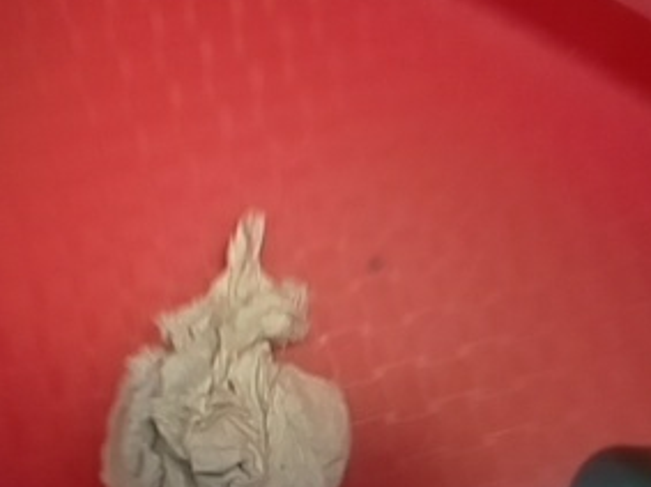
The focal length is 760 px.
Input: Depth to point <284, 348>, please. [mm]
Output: 166 mm
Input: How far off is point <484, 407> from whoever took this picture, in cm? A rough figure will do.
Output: 17 cm
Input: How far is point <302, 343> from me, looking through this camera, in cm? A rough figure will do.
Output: 17 cm
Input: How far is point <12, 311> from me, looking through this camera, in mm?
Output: 160 mm
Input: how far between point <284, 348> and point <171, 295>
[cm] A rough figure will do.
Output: 3 cm
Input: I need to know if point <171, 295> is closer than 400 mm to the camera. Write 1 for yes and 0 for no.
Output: 1
